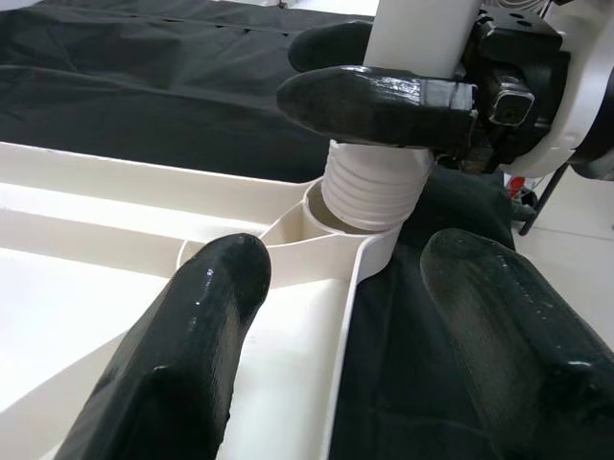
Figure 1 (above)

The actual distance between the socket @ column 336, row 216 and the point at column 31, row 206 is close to 192 millimetres.
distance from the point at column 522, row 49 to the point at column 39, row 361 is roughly 236 millimetres
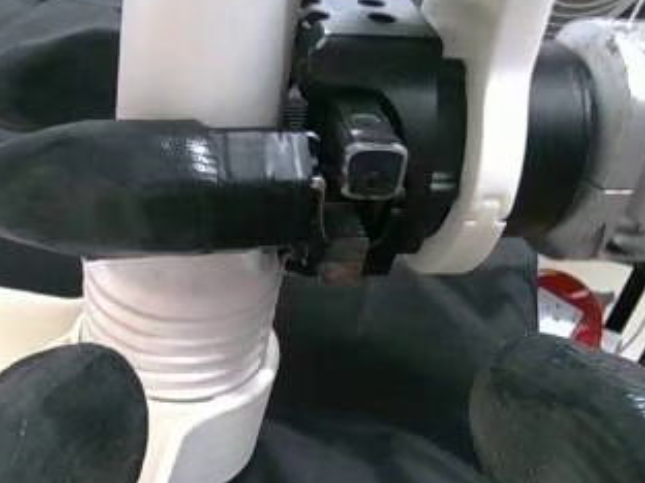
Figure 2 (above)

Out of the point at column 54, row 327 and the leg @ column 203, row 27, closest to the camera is the leg @ column 203, row 27.
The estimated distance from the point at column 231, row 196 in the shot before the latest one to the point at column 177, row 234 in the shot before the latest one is 38 millimetres.
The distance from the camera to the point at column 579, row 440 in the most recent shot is 78 millimetres.
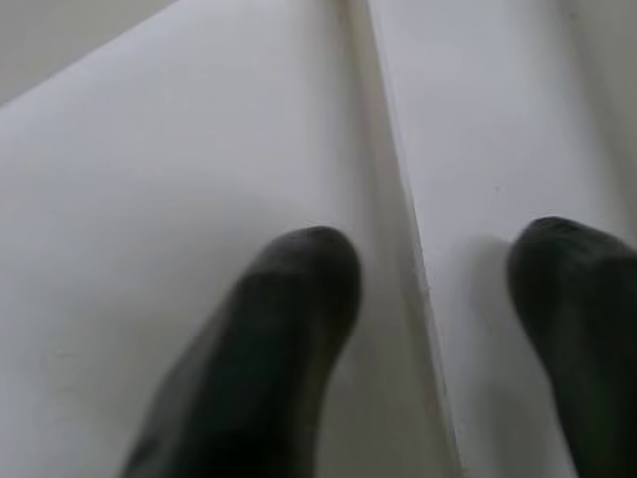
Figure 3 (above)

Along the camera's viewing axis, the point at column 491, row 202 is 119 millimetres out.
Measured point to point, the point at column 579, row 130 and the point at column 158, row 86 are 101 millimetres apart.
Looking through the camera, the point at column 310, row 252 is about 86 millimetres away.
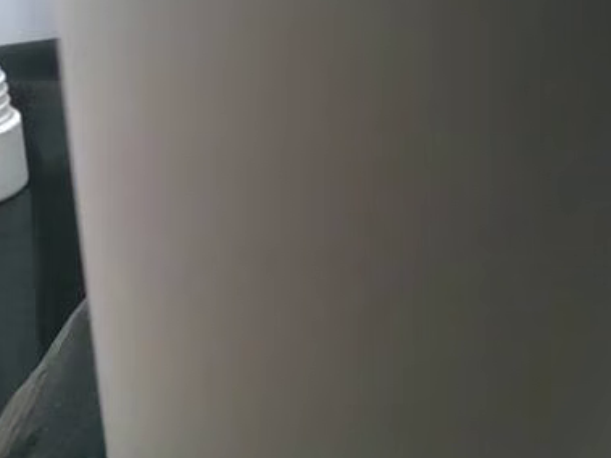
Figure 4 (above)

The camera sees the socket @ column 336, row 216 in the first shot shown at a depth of 199 millimetres.
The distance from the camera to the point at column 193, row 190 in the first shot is 234 millimetres.
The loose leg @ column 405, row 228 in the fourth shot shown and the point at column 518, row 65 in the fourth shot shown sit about 14 millimetres from each other.
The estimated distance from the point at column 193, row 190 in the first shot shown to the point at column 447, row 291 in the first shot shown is 182 millimetres.
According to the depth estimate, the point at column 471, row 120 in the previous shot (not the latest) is 130 millimetres from the camera.
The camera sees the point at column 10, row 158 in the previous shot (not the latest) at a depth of 140 millimetres.
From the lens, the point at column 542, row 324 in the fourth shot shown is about 54 millimetres away.
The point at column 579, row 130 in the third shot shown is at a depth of 127 millimetres.
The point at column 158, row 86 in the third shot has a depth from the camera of 146 millimetres.
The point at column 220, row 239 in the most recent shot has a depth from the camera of 53 millimetres.
